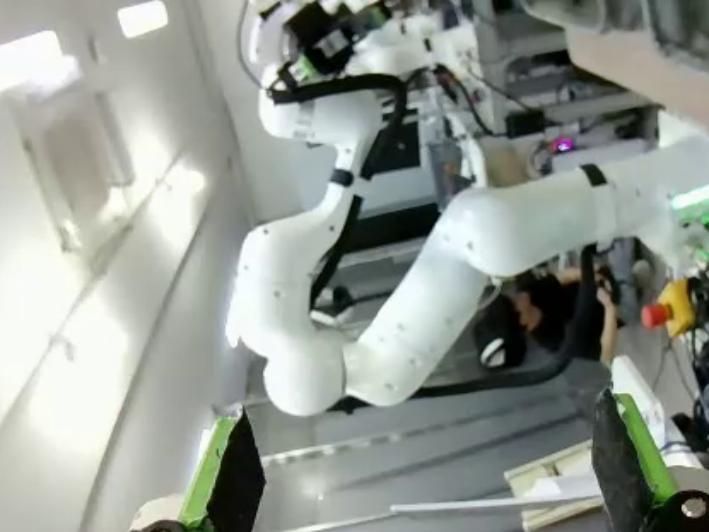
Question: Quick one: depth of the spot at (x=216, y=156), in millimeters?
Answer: 4958

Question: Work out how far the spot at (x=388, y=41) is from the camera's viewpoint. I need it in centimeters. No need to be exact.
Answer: 212

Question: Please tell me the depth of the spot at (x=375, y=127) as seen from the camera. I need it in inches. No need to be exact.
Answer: 34

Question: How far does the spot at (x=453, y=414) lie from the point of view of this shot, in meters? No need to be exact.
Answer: 4.18

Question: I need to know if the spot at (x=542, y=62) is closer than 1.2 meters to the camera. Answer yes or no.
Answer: no

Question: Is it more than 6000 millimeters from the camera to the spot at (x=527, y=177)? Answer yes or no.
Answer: no

